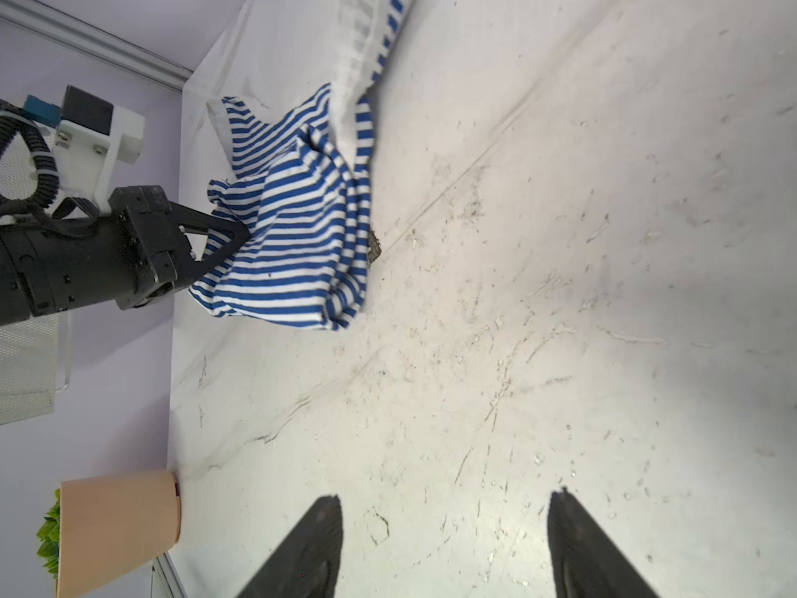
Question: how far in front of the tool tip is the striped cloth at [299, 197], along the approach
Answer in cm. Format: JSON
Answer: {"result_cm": 22.5}

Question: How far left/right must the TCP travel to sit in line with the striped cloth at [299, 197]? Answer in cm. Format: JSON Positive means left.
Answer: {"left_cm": 11.3}

